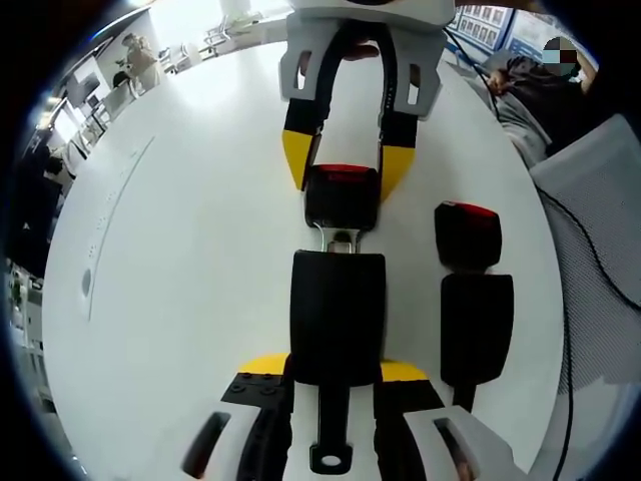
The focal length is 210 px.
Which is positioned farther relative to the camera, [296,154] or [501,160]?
[501,160]

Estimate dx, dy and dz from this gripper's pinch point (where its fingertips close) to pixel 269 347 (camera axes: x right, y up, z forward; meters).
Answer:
(-0.042, 0.000, 0.010)

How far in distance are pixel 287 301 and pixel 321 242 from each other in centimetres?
4.6

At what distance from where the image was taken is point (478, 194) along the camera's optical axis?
162mm

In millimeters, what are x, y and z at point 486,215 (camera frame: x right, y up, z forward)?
(112, 29, 121)

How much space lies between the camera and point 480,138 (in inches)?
7.49

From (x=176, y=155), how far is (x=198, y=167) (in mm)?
57

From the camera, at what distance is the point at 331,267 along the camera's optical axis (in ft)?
0.360

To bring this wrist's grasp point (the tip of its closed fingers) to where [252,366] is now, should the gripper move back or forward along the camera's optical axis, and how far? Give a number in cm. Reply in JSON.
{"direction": "back", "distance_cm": 2.7}

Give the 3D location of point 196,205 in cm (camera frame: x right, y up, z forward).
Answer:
(-11.8, 4.5, 15.9)

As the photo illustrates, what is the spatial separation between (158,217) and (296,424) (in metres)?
0.215

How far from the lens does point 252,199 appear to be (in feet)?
0.521

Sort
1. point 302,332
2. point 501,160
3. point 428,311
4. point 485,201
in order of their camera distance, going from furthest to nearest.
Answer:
point 501,160 > point 485,201 > point 428,311 > point 302,332

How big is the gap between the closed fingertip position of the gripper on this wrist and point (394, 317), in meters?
0.046

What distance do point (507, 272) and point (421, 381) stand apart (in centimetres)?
13.9

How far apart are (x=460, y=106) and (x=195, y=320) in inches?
16.07

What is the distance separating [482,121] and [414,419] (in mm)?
357

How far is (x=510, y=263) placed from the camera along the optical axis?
5.57 inches

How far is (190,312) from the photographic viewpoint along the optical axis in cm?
13.0

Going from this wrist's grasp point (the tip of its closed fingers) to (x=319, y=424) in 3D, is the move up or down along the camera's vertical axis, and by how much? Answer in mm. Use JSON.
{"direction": "down", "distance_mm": 46}

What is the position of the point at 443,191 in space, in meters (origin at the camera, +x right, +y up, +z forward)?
(0.100, 0.057, 0.161)

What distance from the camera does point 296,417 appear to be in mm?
111

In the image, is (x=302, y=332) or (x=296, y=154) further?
(x=296, y=154)

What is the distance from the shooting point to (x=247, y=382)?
0.250 feet

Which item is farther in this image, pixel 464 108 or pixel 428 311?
pixel 464 108

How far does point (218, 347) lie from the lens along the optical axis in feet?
0.404

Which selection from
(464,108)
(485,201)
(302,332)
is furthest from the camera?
(464,108)
